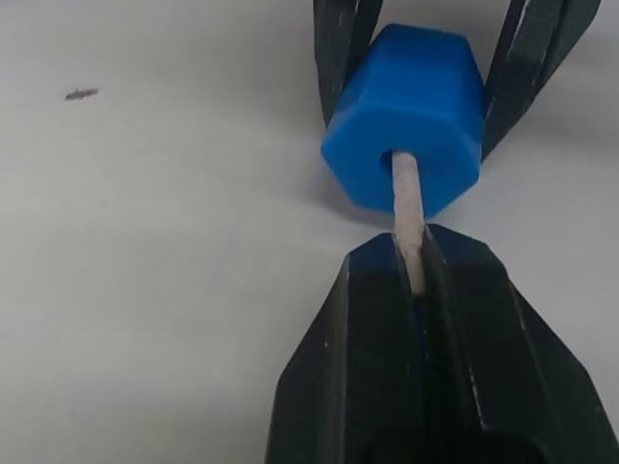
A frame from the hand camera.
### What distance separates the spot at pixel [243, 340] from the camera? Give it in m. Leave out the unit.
0.116

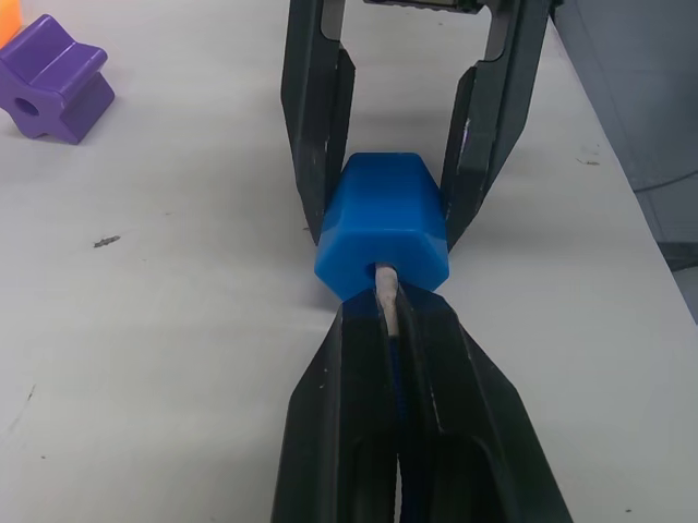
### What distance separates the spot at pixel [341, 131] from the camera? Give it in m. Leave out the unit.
0.111

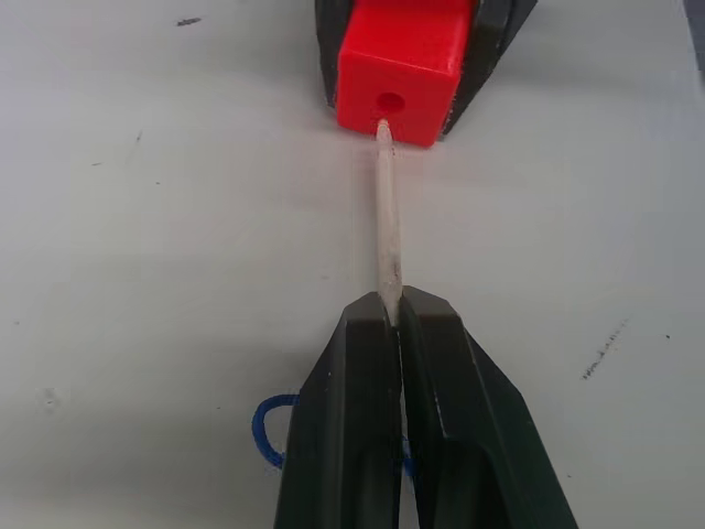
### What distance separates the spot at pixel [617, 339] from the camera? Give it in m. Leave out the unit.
0.107

